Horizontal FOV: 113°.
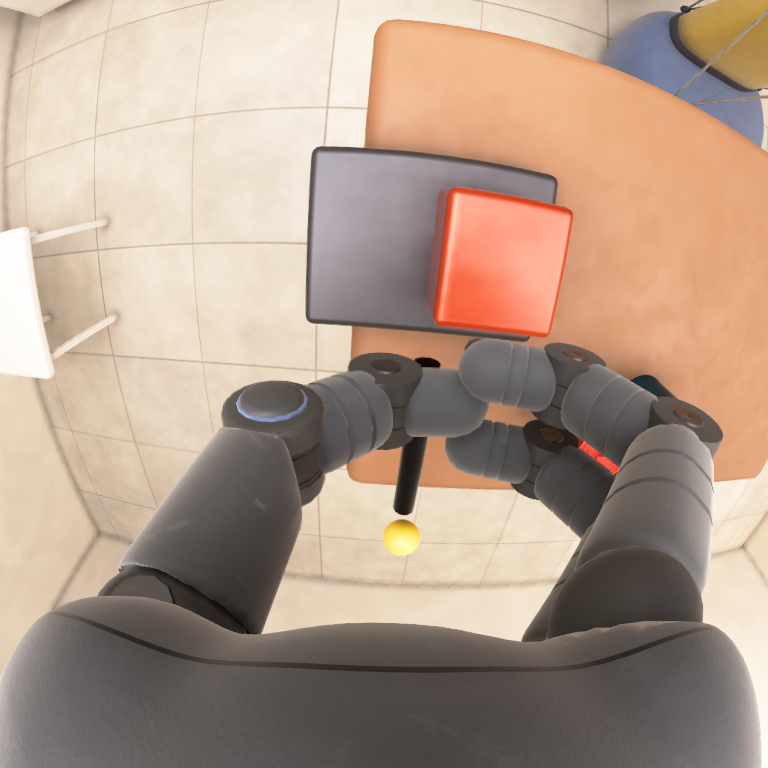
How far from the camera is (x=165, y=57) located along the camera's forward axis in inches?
28.02

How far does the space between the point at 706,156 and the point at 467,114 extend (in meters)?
0.215

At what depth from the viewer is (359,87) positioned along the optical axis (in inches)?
31.32

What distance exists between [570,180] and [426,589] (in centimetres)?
181.6

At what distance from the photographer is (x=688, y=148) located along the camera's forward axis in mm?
206

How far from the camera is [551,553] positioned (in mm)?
1587

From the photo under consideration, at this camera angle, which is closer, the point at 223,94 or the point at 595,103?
the point at 595,103

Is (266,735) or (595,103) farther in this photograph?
(595,103)

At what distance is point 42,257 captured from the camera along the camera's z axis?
0.972 meters

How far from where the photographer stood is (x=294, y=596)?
156.3 cm

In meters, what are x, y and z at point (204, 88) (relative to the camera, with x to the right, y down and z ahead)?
(-0.495, -0.814, 0.775)

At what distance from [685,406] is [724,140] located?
1.058ft

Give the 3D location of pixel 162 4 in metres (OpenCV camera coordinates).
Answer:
(-0.656, -1.125, 0.616)

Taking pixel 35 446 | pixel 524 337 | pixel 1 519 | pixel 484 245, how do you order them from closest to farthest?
pixel 484 245 → pixel 524 337 → pixel 1 519 → pixel 35 446

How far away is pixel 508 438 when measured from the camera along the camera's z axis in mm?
126

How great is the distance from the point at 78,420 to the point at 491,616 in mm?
2023

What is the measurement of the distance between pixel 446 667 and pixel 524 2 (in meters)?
1.286

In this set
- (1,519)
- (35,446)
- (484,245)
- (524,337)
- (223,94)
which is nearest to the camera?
(484,245)

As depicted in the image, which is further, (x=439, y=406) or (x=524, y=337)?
(x=524, y=337)

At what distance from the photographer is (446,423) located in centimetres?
12.2

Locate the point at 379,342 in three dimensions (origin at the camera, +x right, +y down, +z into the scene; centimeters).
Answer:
(-0.3, -3.1, 29.4)

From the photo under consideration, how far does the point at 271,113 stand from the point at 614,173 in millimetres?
941

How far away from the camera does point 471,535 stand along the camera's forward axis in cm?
151.0
